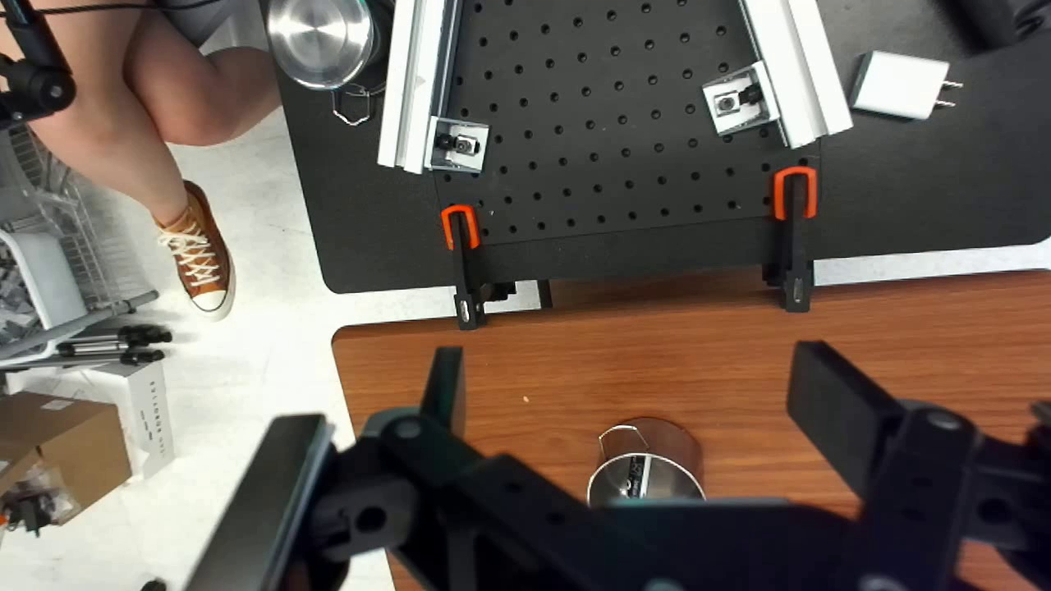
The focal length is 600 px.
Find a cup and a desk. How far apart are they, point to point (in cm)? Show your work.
Cup: at (672, 442), depth ≈ 49.4 cm
Desk: at (525, 368), depth ≈ 55.4 cm
Difference across the image ≈ 13.2 cm
Depth difference = 55.4 − 49.4 = 6.0 cm
Straight-line distance = √(difference across the image² + depth difference²) = √(13.2² + 6.0²) = 14.5 cm
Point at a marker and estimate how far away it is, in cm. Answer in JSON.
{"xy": [638, 477], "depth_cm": 47.2}
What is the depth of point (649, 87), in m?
0.467
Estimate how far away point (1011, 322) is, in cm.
43.8
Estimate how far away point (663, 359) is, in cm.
51.7
